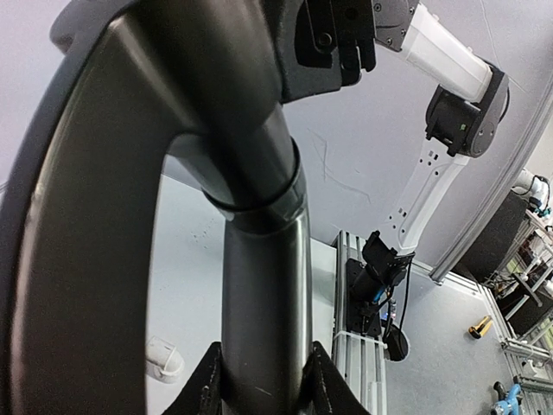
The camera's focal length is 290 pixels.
Depth reading at the spot at (402, 342) (inches)? Roughly is fine. Number only. 19
is the spot at (438, 264) further away than 50 inches from cam No.
What's the range from the camera to the spot at (371, 156) (inches)? Roughly is fine. Number only. 24
What depth does the camera see the spot at (378, 322) at (inches)? Roughly is fine. Number only. 20
Which is at less depth: the spot at (460, 386) or the spot at (294, 345)? spot at (294, 345)
Estimate, in the real 3D scene, the distance from the spot at (371, 156) to the spot at (438, 264). In inches, please. Roughly is fine. Number only. 14
Kindly provide the distance between the spot at (378, 322) and the spot at (366, 89). In inches, please. Roughly is fine. Number only. 18
